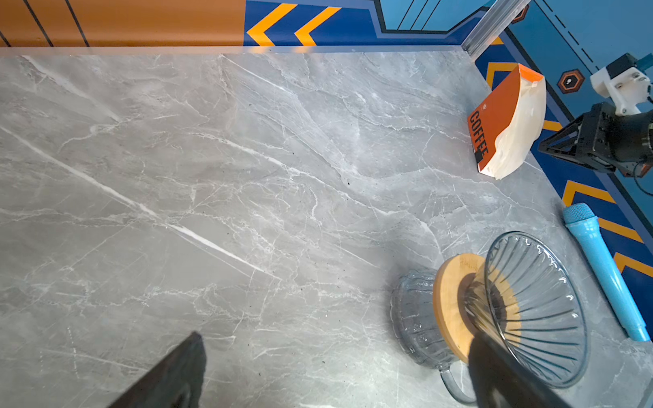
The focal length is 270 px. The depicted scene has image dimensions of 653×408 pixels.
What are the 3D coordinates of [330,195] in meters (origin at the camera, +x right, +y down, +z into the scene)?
(0.007, -0.012, 0.381)

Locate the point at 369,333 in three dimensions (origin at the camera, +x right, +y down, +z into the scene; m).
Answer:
(0.051, 0.144, 0.330)

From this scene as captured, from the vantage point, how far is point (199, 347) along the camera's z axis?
0.095m

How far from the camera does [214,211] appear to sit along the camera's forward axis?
324mm

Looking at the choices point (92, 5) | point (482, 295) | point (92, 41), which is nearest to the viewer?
point (482, 295)

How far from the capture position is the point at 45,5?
0.317 meters

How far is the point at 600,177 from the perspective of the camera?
54.5cm

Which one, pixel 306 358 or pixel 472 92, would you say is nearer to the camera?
pixel 306 358

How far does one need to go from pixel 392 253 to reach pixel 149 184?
1.011 ft

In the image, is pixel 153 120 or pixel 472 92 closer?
pixel 153 120

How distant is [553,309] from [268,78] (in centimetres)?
43.9

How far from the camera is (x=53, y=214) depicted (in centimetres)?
27.6

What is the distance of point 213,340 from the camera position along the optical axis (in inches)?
11.05

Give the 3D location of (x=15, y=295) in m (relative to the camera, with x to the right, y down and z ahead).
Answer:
(-0.264, 0.073, 0.248)

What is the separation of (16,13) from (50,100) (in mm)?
103

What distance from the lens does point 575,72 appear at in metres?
0.537

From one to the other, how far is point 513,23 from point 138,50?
763 millimetres

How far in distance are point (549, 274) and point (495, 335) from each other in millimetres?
89

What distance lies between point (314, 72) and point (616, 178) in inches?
24.93

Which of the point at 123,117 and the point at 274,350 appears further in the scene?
the point at 123,117

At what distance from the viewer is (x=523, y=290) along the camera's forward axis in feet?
0.854

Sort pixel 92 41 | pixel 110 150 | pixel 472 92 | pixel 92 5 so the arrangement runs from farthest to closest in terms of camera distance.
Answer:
pixel 472 92 > pixel 92 41 > pixel 92 5 > pixel 110 150

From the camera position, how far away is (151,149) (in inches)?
12.87
